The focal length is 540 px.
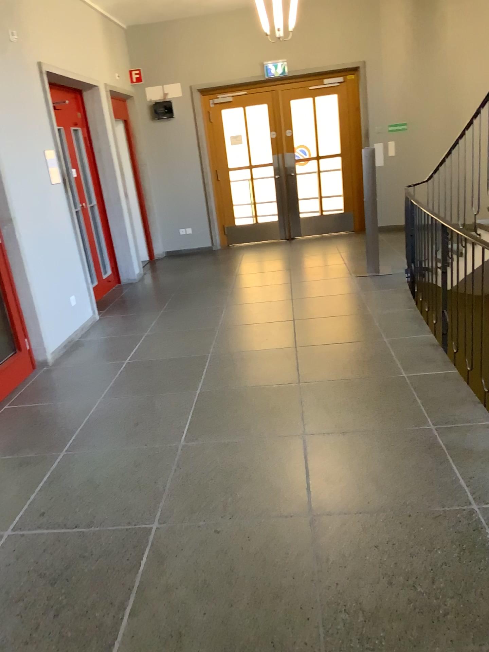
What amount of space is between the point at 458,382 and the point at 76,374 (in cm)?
280

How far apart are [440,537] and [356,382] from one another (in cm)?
148

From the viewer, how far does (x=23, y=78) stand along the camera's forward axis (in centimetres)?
442

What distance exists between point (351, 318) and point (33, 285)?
267cm

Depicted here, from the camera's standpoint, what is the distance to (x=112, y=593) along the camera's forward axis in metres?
2.05

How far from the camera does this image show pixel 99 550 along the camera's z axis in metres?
2.29

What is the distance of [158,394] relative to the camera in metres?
3.70

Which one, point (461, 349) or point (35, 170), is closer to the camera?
point (461, 349)

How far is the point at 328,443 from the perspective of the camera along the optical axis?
113 inches

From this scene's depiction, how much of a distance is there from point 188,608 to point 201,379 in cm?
202

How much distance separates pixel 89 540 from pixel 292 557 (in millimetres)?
898

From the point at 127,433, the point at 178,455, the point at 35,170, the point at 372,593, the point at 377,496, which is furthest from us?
the point at 35,170

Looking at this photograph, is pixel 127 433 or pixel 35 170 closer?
pixel 127 433

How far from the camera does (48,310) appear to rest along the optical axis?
4.61m

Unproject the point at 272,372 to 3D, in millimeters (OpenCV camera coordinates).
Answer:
(207, 376, 3852)

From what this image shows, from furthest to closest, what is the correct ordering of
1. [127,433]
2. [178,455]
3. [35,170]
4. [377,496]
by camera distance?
[35,170] > [127,433] > [178,455] > [377,496]

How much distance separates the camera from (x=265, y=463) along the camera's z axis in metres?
2.77

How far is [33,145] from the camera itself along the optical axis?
461 centimetres

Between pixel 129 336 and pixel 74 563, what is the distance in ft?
9.37

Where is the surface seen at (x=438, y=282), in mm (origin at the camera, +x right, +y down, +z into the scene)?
(1371, -254, 3818)

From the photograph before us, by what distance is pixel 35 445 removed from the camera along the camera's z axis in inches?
127

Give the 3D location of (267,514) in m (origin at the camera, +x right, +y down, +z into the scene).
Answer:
(0.11, 0.86, 2.39)
